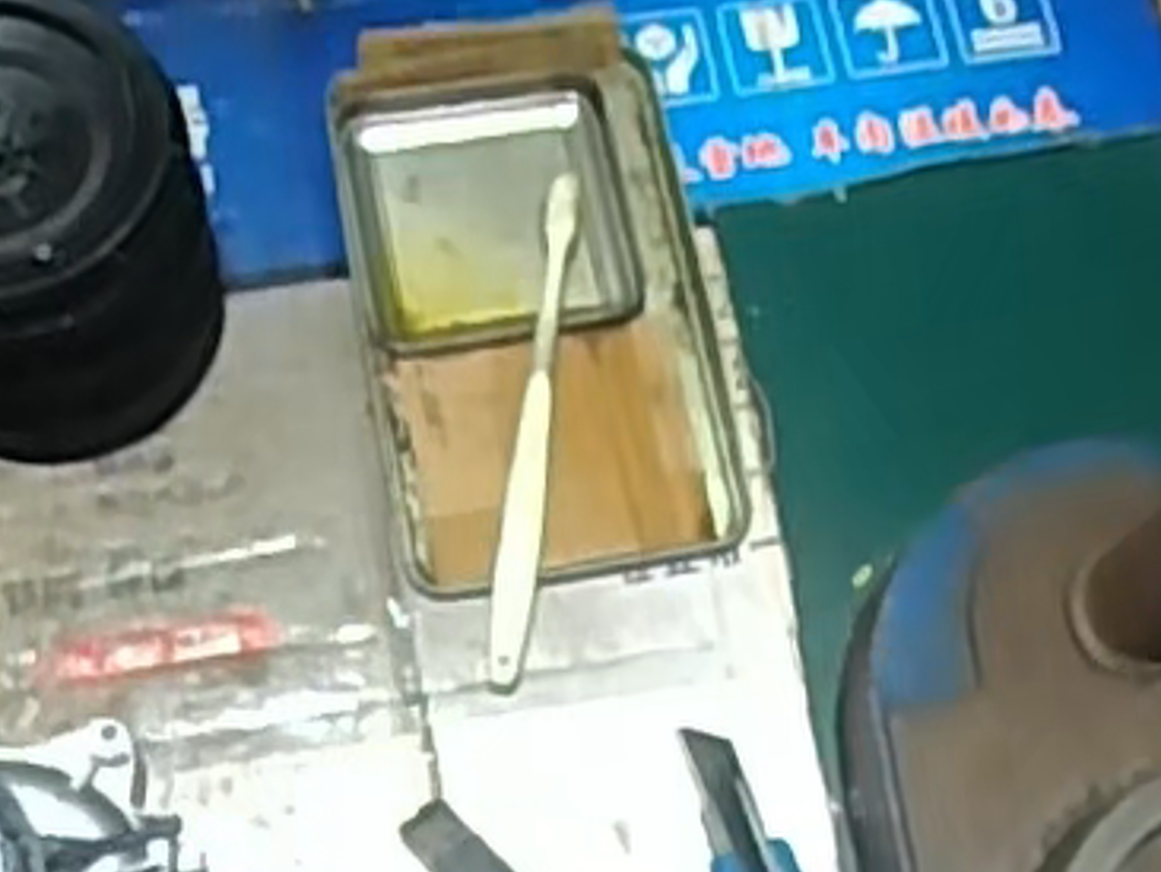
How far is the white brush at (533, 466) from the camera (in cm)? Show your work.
Edges: (564, 174), (499, 692)
True size across the view: about 17.3 cm
Apparent size = sqrt((564 - 499)^2 + (692 - 174)^2) = 522 px
Focal length: about 1900 px
Distance from the camera = focal length * true size / apparent size = 1900 * 17.3 / 522 = 63.0 cm
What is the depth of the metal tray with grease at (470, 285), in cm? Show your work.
Edges: (484, 23), (584, 577)
True size across the view: about 19.3 cm
Apparent size = sqrt((584 - 484)^2 + (577 - 23)^2) = 563 px
Distance from the camera = focal length * true size / apparent size = 1900 * 19.3 / 563 = 65.1 cm
